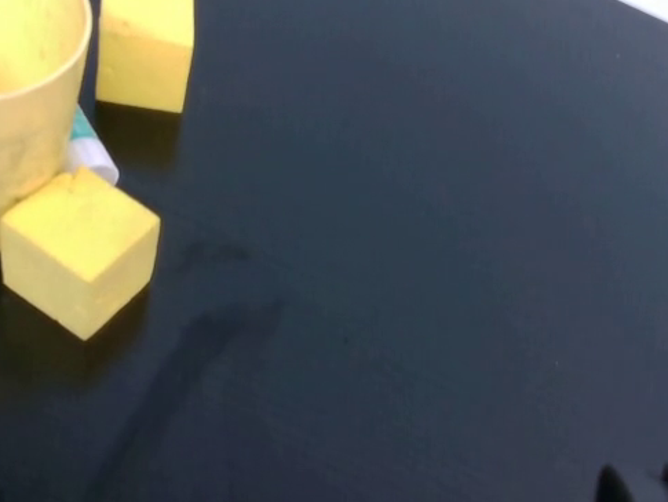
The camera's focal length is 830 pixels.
Please identify which of the surface at [17, 242] and the surface at [207, 164] is nearest the camera.
(A) the surface at [207, 164]
(B) the surface at [17, 242]
B
Which one is deeper in the image, the surface at [194, 135] or the surface at [244, 437]?
(A) the surface at [244, 437]
(B) the surface at [194, 135]
B
How much distance separates the camera from the surface at [643, 207]?
(A) 668mm
(B) 1693mm
(C) 1063mm
(D) 419mm
D
What's the length of the vector from the surface at [194, 135] to the surface at [244, 437]?
(A) 73mm
(B) 143mm
B
The surface at [230, 411] closer than 110mm to the lens?
(A) No
(B) Yes
A
How much is the distance from the surface at [643, 207] to the surface at [230, 411]?
(A) 582mm
(B) 248mm
(C) 380mm
(D) 892mm
B
Determine the distance from the surface at [17, 242] to the surface at [13, 48].
(A) 51mm
(B) 72mm
B
